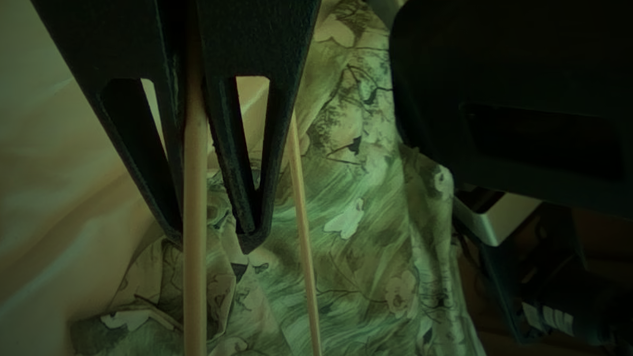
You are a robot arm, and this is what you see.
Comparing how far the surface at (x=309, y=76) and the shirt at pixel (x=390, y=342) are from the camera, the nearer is the surface at (x=309, y=76).
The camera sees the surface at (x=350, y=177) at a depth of 385 millimetres.
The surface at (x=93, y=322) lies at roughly 263 millimetres from the camera.
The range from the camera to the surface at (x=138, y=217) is 290 millimetres.
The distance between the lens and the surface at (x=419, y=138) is 566 millimetres.
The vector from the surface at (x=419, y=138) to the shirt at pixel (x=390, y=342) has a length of 220 millimetres.
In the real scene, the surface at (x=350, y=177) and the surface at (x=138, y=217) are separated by 161 millimetres, point to point.
